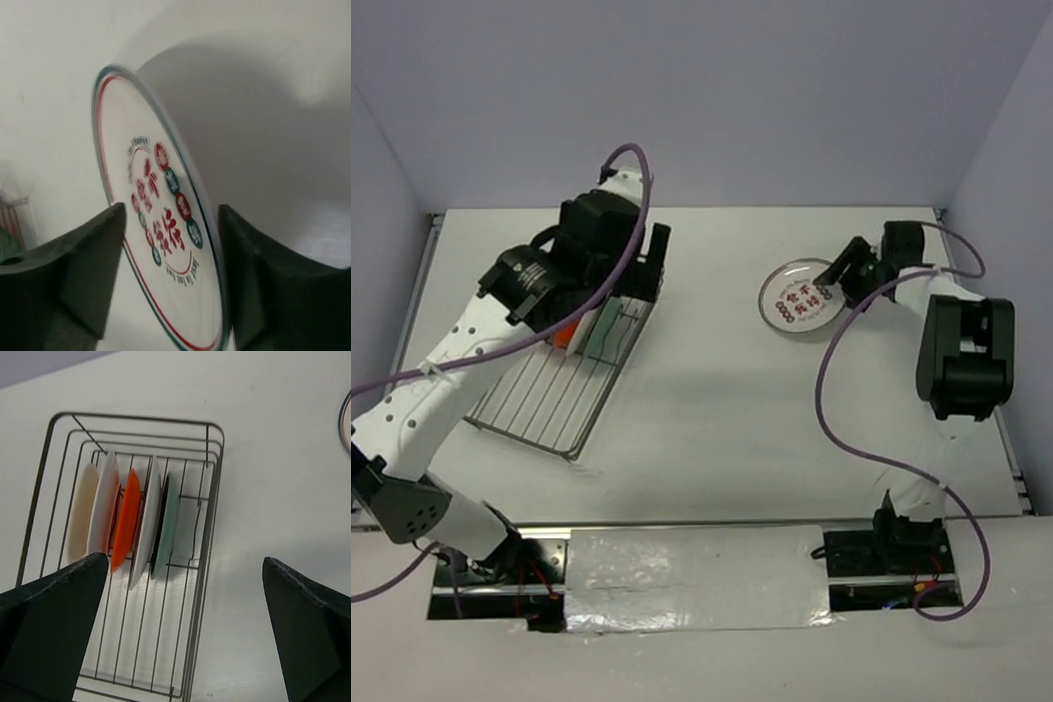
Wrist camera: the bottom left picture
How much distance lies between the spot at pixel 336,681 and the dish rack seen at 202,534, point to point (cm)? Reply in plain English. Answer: The actual distance between the spot at pixel 336,681 and the dish rack seen at 202,534 is close to 39.4 cm.
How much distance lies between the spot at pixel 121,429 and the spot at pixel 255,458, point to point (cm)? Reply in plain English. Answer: The actual distance between the spot at pixel 121,429 and the spot at pixel 255,458 is close to 23.7 cm.
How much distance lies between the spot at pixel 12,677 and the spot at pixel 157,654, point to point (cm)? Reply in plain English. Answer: The actual distance between the spot at pixel 12,677 and the spot at pixel 157,654 is close to 40.5 cm.
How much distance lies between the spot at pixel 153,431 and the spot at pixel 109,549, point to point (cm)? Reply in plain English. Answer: The actual distance between the spot at pixel 153,431 and the spot at pixel 109,549 is close to 22.4 cm.
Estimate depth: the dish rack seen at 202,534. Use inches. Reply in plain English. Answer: From the lens, the dish rack seen at 202,534 is about 18.2 in away.
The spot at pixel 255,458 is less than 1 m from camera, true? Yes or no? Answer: Yes.
